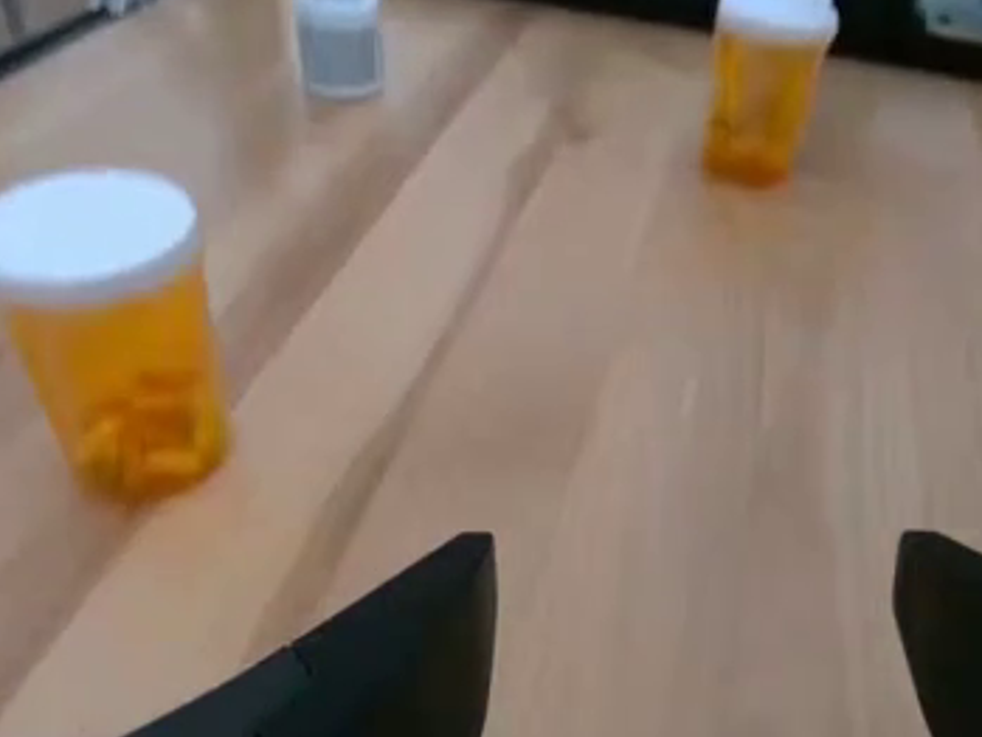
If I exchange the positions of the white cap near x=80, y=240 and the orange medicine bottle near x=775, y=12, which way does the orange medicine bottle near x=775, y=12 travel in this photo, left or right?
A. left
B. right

A.

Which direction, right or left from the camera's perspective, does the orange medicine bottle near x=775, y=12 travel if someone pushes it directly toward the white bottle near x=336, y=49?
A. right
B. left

B.

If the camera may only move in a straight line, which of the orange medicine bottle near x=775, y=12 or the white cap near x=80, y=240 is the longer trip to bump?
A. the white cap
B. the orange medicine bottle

B.

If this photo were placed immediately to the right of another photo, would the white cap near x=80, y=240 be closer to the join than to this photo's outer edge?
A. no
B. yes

B.

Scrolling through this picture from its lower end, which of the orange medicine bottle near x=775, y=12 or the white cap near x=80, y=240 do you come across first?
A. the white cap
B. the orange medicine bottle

A.

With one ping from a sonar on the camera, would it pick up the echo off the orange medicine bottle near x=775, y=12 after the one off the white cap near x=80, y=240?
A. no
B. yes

B.

